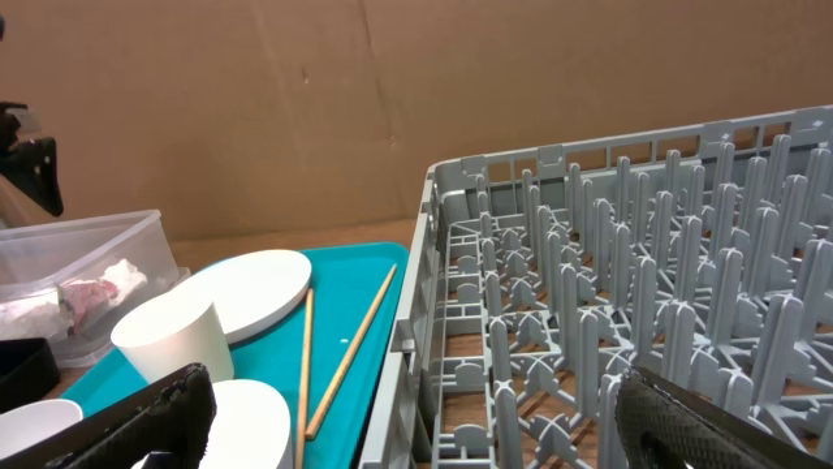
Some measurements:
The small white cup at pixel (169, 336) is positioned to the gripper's left.
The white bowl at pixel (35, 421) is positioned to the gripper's left.
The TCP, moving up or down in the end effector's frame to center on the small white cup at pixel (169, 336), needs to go 12.9 cm down.
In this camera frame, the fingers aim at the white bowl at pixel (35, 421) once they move down.
